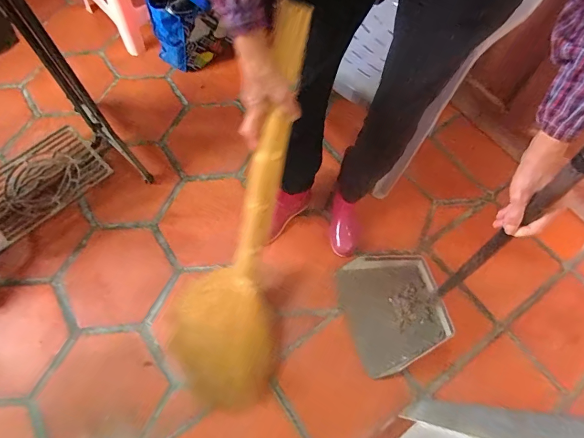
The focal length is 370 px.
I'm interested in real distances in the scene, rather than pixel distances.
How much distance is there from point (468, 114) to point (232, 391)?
1003 millimetres

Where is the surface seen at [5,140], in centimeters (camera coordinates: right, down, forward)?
(-88.0, -24.1, 111.0)

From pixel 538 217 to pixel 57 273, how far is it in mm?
1027

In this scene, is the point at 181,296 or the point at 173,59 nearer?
the point at 181,296

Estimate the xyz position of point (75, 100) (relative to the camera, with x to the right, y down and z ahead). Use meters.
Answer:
(-0.548, -0.301, 0.914)

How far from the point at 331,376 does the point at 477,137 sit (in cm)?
80.3

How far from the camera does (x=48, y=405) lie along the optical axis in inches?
32.05

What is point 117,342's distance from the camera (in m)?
0.877

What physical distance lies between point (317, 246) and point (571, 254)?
65.4 cm

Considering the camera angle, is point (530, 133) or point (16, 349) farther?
point (530, 133)

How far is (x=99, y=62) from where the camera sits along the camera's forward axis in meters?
1.225

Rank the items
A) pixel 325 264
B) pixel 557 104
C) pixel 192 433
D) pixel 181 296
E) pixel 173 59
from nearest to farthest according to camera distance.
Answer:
pixel 557 104 → pixel 192 433 → pixel 181 296 → pixel 325 264 → pixel 173 59

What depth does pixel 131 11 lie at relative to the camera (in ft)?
3.710

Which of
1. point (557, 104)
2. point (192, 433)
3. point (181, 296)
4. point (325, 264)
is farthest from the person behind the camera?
point (325, 264)

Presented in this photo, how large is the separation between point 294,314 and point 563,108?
0.683m

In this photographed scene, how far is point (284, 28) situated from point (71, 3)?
137.3cm

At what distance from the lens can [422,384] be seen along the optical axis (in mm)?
849

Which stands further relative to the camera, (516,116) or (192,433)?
(516,116)

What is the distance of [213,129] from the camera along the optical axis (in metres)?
1.153

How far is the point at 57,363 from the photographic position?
842 millimetres

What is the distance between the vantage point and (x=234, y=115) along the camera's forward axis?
3.874ft

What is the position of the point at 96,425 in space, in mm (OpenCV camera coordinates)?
(-425, 447, 805)

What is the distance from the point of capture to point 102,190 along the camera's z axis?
102.7cm
